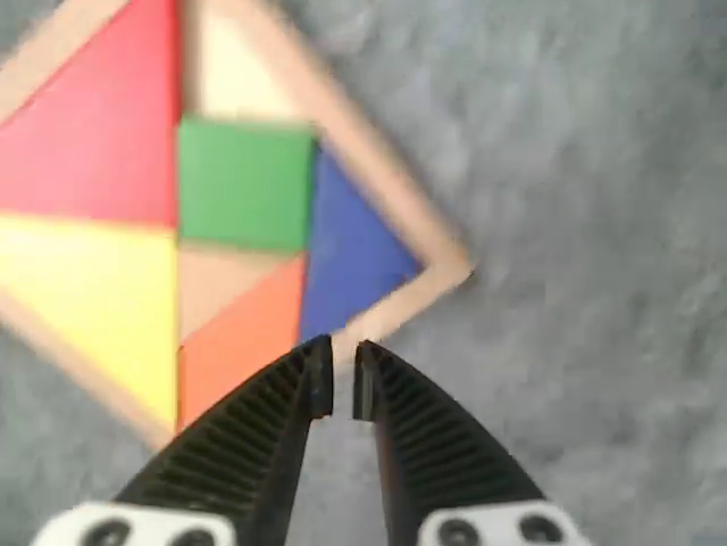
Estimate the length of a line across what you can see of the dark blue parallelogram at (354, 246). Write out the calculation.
Real size ≈ 3.2 cm
Edges: (308, 243), (411, 251)
Apparent size = √((411 - 308)² + (251 - 243)²) = 103 px
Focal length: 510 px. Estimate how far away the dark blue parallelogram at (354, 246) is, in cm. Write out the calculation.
Depth = focal length × real size / apparent size = 510 × 3.2 / 103 = 15.8 cm
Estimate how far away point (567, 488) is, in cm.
19.7
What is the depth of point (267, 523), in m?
0.082
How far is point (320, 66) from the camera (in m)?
0.140
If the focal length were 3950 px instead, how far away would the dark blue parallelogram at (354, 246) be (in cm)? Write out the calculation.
Depth = focal length × real size / apparent size = 3950 × 3.2 / 103 = 122.7 cm
